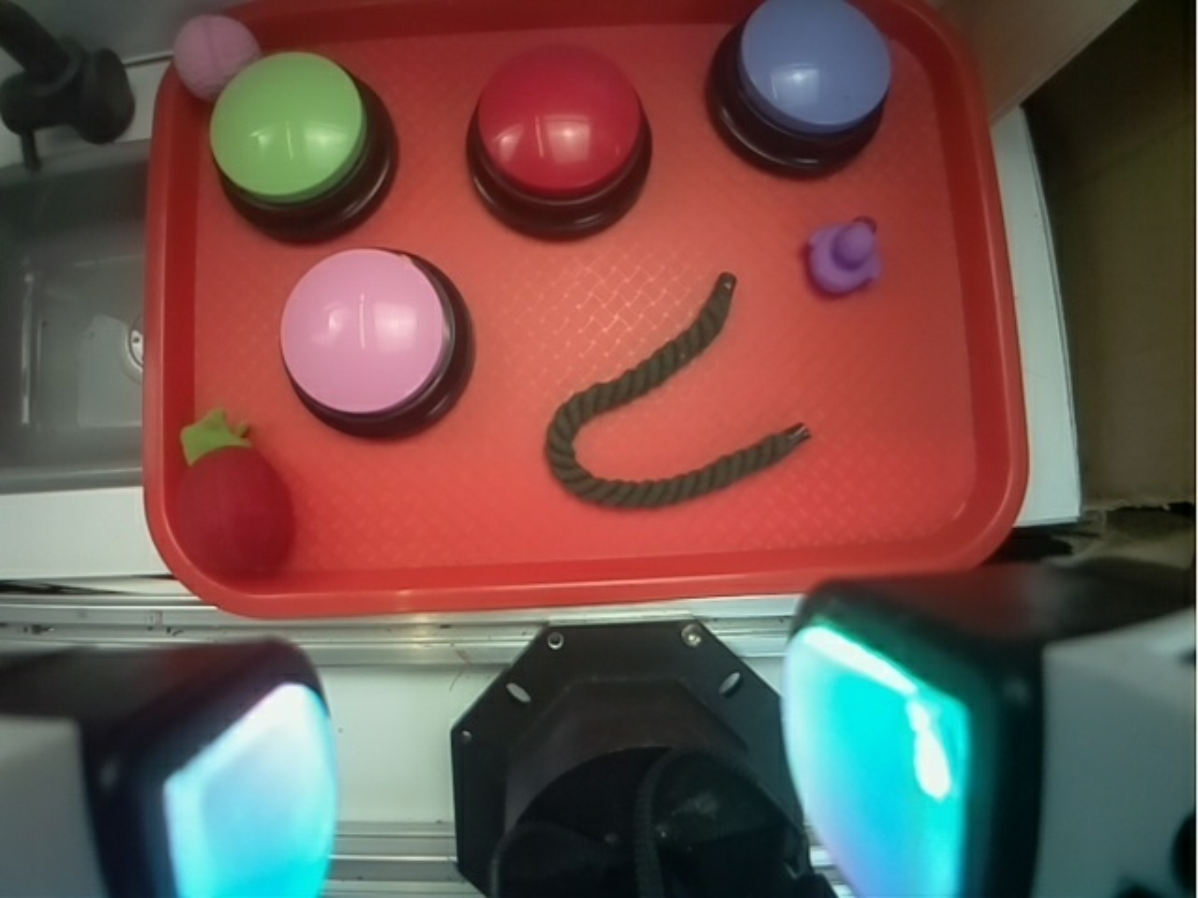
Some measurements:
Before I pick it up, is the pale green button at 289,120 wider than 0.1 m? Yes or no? No.
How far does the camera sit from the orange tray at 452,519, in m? Approximately 0.285 m.
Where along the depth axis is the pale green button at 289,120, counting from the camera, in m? Approximately 0.257 m.
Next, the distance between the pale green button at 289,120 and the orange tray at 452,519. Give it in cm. Approximately 18.9 cm.
